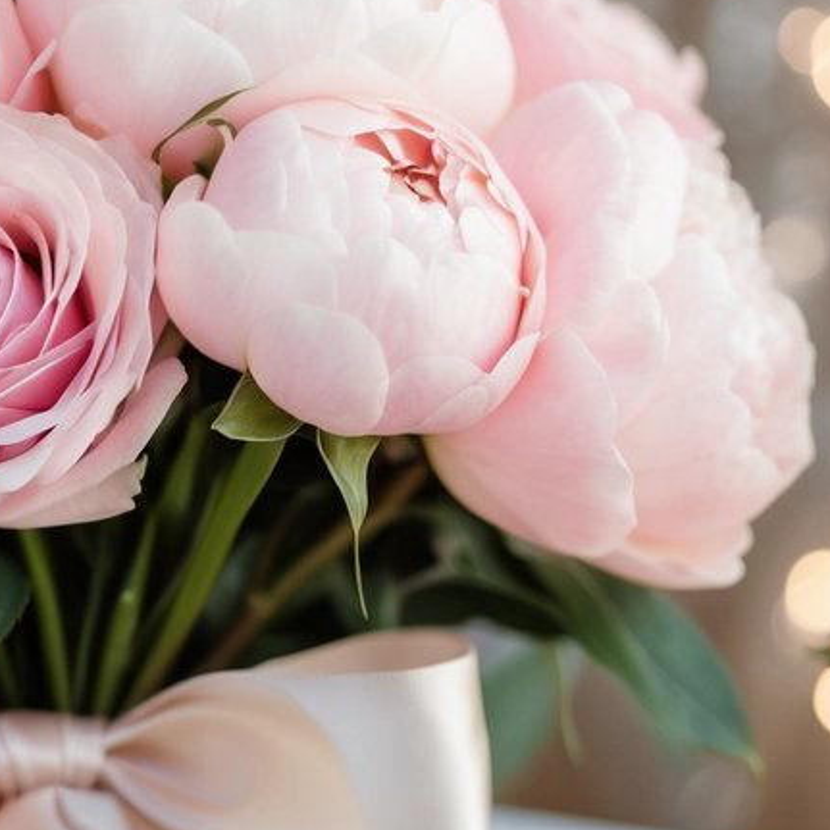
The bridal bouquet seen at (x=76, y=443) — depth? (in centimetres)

61.2 cm

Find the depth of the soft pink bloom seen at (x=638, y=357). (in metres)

0.628 m

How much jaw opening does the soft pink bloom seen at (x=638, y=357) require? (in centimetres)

7.2 cm

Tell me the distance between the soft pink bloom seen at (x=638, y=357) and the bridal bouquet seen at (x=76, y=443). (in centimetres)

10.4 cm

